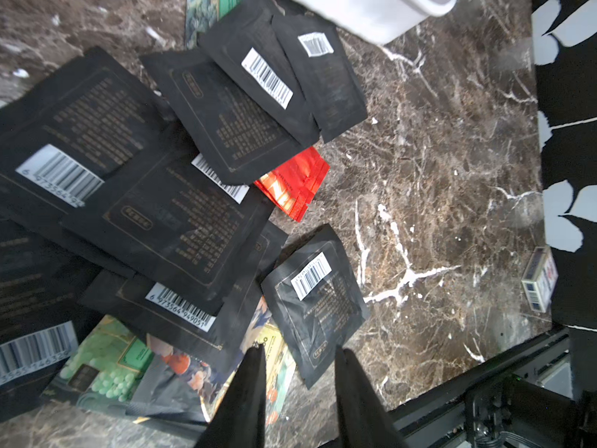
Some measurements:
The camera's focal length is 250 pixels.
Determine whether the spot at pixel (521,387) is positioned farther from the camera than the black sachet @ (315,302). Yes
i need the depth for the loose tea bags @ (187,217) About 5.4 inches
Check the photo: how much farther is the desk @ (439,174) than the spot at pixel (236,383)? About 8.7 inches
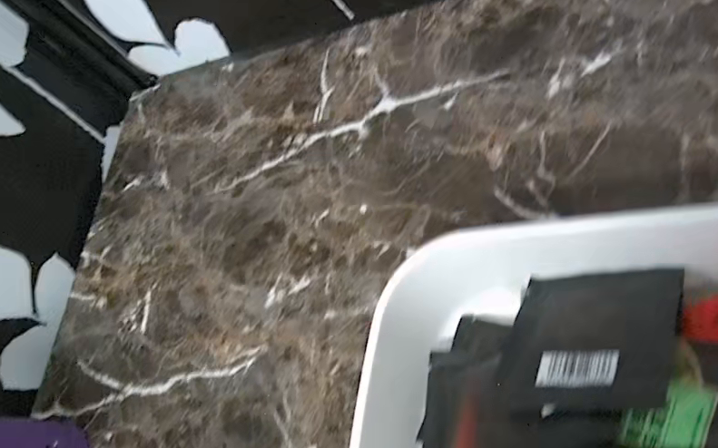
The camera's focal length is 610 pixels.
Determine whether the spot at pixel (48,179) is positioned farther from the camera than the spot at pixel (664,363). Yes
i need the depth for the spot at pixel (521,384) About 11.1 inches
Check the photo: how much farther is the spot at pixel (245,67) than the spot at pixel (449,314)? About 10.3 inches
